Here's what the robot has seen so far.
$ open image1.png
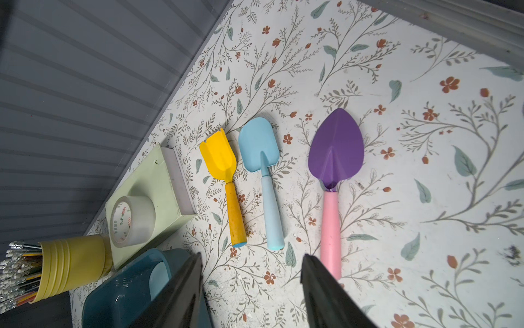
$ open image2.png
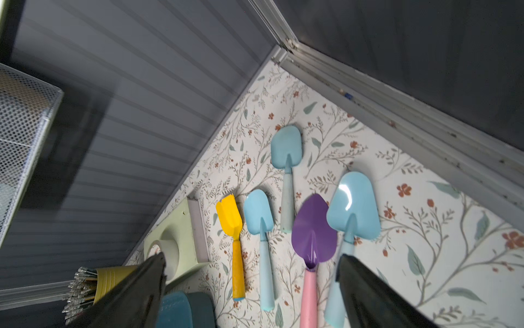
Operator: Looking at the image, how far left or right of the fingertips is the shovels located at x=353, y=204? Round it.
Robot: Right by 15cm
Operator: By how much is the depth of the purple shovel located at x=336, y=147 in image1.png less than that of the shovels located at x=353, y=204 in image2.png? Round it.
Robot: 4cm
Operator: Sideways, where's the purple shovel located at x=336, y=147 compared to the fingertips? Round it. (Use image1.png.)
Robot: Right by 11cm
